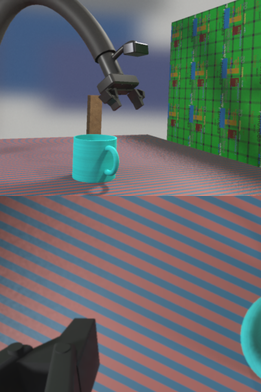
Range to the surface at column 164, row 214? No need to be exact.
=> Approx. 262 millimeters.
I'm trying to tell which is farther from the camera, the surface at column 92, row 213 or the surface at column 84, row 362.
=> The surface at column 92, row 213.
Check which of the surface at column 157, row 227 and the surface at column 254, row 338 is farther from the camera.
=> The surface at column 157, row 227.
